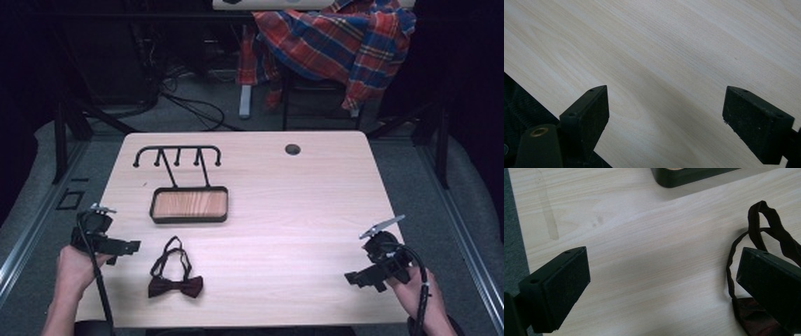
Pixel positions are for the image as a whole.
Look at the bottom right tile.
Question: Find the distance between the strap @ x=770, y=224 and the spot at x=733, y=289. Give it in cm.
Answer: It comes to 8.1 cm.

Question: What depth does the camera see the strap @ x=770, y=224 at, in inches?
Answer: I'd estimate 6.4 in.

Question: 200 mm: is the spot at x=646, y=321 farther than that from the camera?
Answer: No

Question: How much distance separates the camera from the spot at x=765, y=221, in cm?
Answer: I'd say 17.7 cm.

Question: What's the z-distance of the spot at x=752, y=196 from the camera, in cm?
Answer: Looks like 18.0 cm.

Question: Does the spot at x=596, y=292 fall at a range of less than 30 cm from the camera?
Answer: Yes

